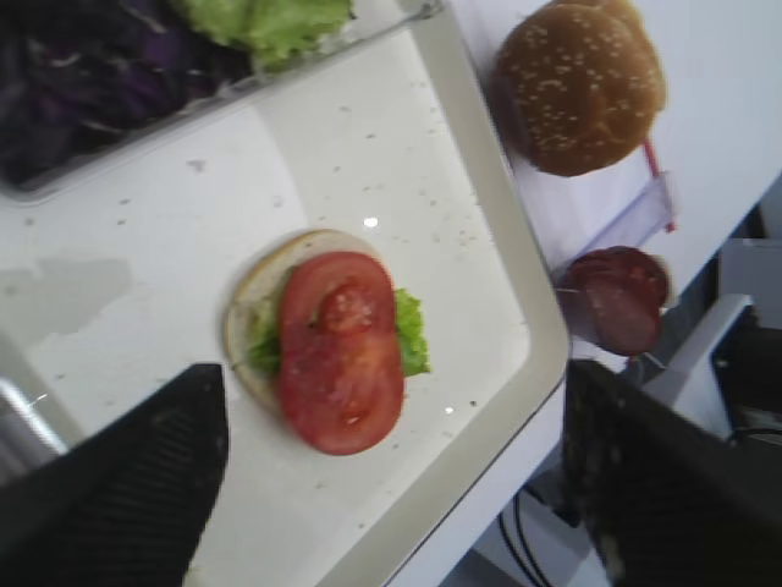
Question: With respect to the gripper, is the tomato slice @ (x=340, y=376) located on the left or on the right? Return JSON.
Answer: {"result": "left"}

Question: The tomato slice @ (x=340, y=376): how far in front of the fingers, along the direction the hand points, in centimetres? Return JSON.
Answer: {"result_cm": 12.1}

